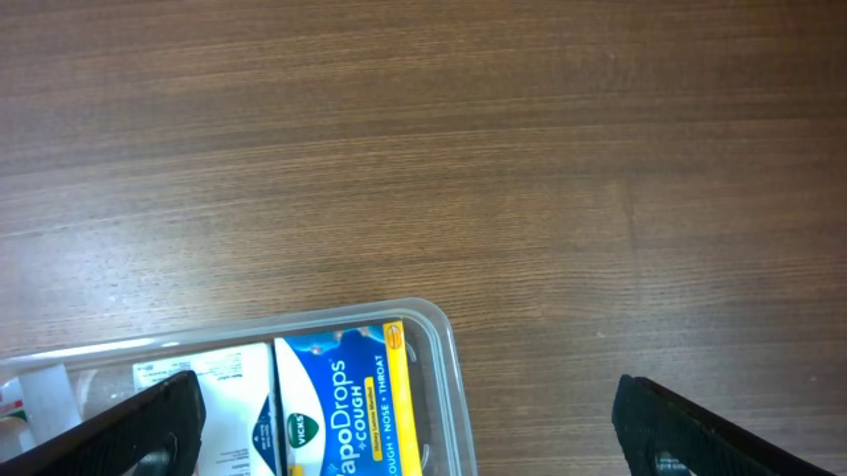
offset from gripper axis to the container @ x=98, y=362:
224 mm to the left / 131 mm down.
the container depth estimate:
295 mm.
